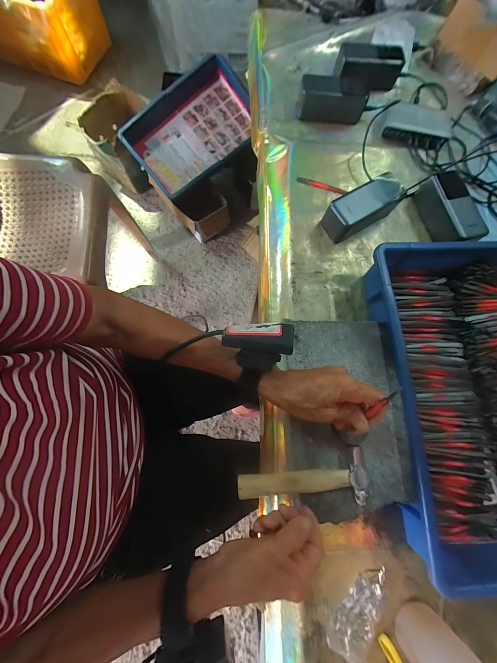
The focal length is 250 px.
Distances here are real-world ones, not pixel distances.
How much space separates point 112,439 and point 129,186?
1048mm

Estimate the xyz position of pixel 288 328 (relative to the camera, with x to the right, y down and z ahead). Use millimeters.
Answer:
(39, -3, 250)

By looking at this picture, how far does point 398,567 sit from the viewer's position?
337 mm

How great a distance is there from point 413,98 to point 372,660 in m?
0.950

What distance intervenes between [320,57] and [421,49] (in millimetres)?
236

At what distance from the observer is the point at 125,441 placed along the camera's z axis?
30.8 centimetres

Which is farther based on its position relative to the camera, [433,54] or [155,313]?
[433,54]

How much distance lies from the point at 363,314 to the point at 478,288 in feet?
0.569

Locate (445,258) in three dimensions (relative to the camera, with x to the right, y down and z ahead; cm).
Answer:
(30.6, -11.4, 39.4)

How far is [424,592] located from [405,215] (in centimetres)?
56.9

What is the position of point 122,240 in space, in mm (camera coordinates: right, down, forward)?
(-497, -357, 997)

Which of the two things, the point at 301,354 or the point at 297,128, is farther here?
the point at 297,128

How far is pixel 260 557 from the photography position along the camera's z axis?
8.90 inches

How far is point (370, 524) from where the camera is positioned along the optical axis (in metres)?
0.350

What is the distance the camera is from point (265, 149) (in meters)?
0.504

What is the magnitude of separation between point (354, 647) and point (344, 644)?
0.051ft

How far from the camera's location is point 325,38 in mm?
563

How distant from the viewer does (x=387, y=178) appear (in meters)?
0.419

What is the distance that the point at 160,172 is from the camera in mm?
881

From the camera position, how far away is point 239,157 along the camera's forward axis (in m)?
0.842

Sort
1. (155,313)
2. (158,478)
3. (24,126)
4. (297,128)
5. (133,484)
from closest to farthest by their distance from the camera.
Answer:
(155,313) → (133,484) → (158,478) → (297,128) → (24,126)

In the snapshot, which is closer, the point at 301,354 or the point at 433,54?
the point at 301,354

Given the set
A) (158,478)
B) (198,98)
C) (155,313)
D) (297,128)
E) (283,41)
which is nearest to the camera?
(155,313)
